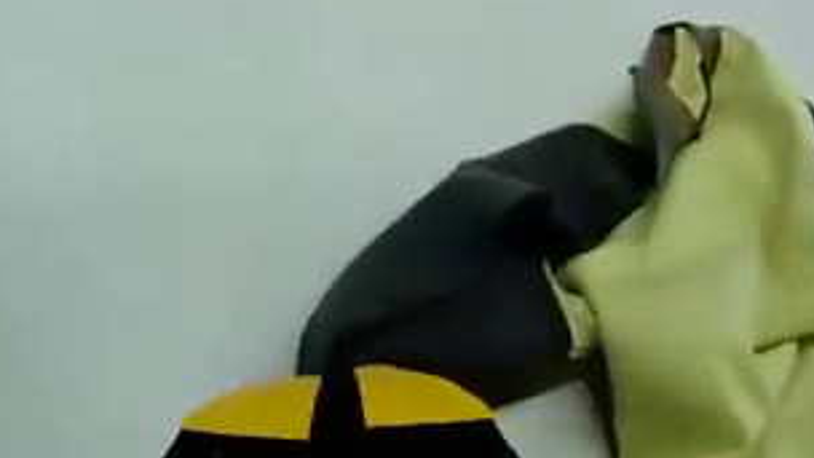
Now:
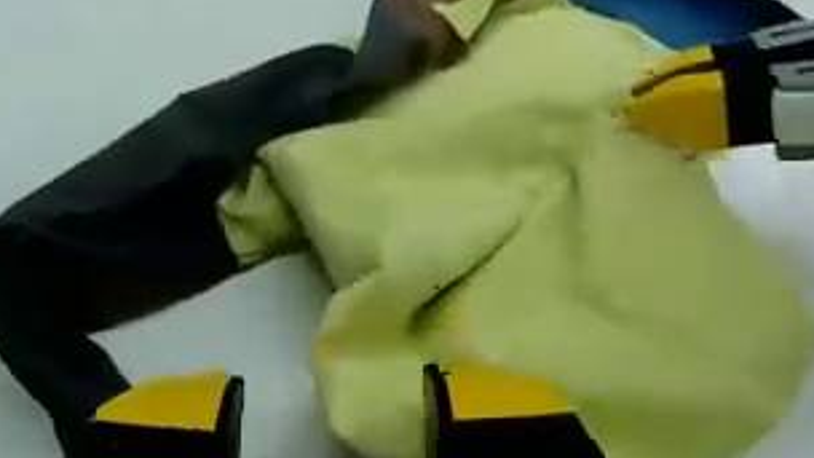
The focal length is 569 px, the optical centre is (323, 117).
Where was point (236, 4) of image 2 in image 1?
[394, 28]
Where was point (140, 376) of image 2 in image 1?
out of view
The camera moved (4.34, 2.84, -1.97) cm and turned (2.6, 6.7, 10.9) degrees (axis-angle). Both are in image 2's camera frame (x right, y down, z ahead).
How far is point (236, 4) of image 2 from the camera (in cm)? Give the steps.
In image 1: (394, 28)
Lens distortion: small
Corrected for the turn = (394, 28) rotated by (-2.6, -6.7, -10.9) degrees = (312, 49)
Disparity in x = 312 - 236 = 76 px
Pixels from centre = 312 - 323 = -11 px
Depth = (focal length * move right - pixels from centre * move ahead) / disparity = (569 * 4.34 - (-11) * (-1.97)) / 76 = (2469.46 - 21.67) / 76 = 2447.79 / 76 = 32.2 cm
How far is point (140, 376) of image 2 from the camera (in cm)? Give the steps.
In image 1: out of view, so can't triangulate
Depth ≈ 16.0 cm
